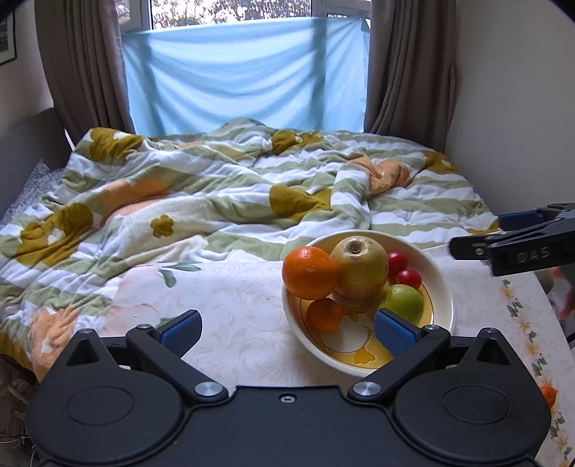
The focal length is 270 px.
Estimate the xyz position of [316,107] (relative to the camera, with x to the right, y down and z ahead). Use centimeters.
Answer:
(15.3, -78.1, 130.6)

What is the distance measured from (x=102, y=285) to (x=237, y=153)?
646 mm

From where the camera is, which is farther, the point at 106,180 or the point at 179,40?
the point at 179,40

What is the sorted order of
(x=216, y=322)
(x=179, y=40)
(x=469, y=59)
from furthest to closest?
(x=179, y=40), (x=469, y=59), (x=216, y=322)

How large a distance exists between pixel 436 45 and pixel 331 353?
1435 mm

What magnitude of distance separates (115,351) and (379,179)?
86.4 cm

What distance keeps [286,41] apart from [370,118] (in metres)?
0.60

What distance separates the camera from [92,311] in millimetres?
488

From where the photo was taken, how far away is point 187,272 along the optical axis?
34.2cm

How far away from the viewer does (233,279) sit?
33.2cm

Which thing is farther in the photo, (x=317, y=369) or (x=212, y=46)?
(x=212, y=46)

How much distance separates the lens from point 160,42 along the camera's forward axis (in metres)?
0.95

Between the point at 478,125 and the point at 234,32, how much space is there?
1.24m

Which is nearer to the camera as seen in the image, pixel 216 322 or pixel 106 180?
pixel 216 322

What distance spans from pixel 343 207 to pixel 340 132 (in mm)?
694

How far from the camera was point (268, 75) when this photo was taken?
3.830 feet

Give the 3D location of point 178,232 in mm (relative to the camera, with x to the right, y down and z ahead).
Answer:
(-282, -48, 653)

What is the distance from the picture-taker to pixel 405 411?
0.163 ft

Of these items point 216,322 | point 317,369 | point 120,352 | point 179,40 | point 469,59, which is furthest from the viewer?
point 179,40

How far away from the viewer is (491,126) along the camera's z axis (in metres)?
0.78

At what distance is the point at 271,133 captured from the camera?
108.2cm

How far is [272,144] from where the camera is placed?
3.337ft

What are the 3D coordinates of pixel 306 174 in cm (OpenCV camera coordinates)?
(6.0, -25.4, 86.6)
